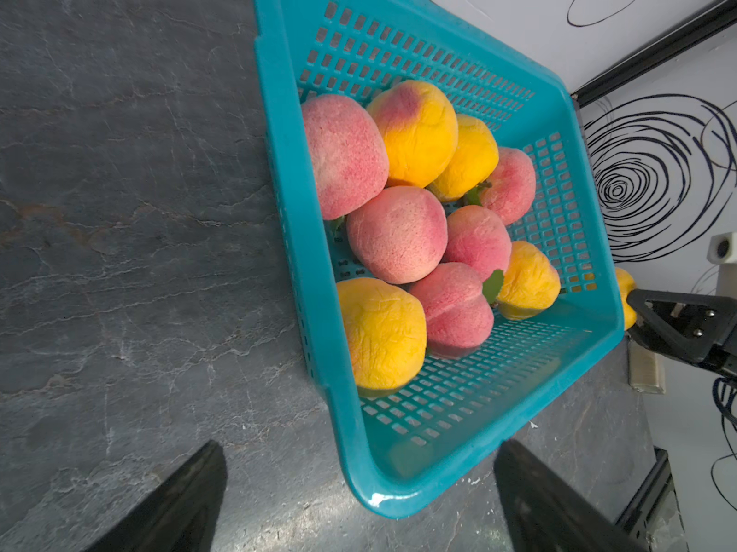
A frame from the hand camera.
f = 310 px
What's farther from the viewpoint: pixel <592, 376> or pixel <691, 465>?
Pixel <691, 465>, I'd say.
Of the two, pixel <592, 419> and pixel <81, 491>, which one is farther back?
Pixel <592, 419>, by depth.
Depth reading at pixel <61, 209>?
It's roughly 0.161 m from the lens.
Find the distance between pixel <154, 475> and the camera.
Its depth is about 0.165 m.
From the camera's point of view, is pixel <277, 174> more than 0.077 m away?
Yes.
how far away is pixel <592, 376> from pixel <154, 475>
0.582 m or so.
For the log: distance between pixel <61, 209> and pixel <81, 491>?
Looks like 0.136 m.
